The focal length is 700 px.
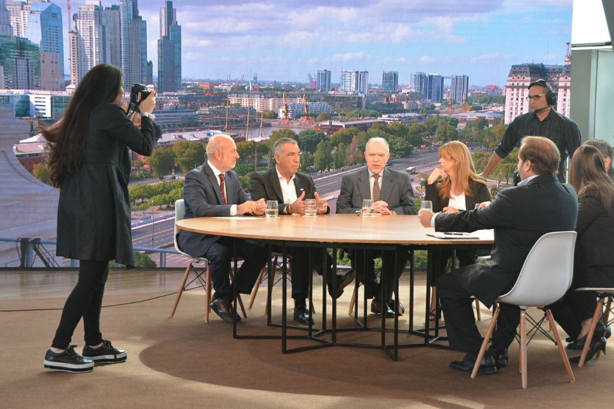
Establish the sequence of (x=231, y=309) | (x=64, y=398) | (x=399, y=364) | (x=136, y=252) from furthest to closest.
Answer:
1. (x=136, y=252)
2. (x=231, y=309)
3. (x=399, y=364)
4. (x=64, y=398)

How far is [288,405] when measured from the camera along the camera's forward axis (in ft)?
10.9

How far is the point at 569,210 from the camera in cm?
357

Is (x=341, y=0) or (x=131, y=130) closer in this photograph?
(x=131, y=130)

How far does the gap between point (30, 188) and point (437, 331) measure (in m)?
4.98

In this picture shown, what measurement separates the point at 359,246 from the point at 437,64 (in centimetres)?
474

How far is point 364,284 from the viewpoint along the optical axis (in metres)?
4.79

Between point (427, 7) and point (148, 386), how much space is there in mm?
5622

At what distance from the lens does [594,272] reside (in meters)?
3.95

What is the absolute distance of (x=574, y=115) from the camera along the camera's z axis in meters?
7.21

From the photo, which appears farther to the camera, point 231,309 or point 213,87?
point 213,87

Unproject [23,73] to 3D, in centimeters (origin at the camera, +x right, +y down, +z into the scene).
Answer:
(-315, -146, 780)

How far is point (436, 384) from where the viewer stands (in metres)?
3.65

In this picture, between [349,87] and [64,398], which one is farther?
[349,87]

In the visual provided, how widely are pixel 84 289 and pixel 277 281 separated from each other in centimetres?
301

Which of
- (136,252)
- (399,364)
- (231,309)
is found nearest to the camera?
(399,364)

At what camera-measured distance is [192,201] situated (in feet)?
16.4

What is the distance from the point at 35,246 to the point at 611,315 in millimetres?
5755

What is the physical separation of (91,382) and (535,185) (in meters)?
2.47

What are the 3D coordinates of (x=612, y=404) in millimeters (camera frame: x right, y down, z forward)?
(1461, 959, 3357)

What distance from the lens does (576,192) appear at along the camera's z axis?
4.12 metres

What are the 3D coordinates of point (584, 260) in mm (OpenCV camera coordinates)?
(1574, 315, 3973)

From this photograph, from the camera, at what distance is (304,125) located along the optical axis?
839 cm
